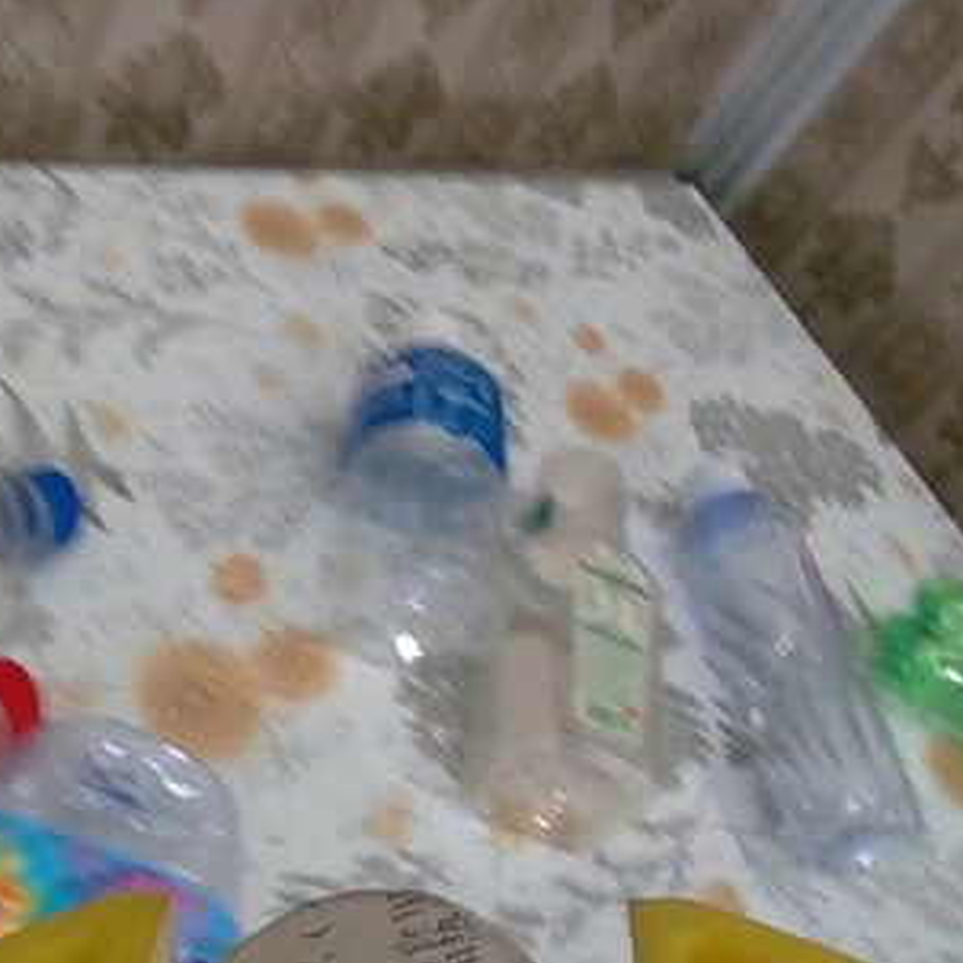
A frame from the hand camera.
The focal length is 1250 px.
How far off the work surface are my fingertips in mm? 279
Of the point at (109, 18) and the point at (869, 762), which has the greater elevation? point at (109, 18)
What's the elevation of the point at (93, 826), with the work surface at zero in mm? 52
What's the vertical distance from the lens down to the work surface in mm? 364
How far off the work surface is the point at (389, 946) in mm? 283
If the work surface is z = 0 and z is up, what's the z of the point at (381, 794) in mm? 0
